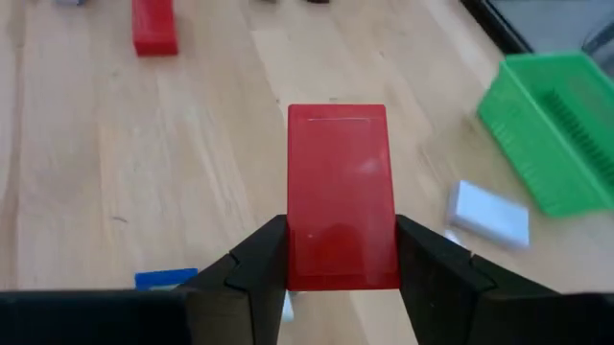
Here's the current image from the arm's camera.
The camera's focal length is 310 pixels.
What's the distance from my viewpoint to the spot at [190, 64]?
276 mm.
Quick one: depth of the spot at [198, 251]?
204 mm.
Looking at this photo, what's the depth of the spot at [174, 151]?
234 mm.
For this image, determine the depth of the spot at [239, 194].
229 mm.
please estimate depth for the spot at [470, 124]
313 mm.
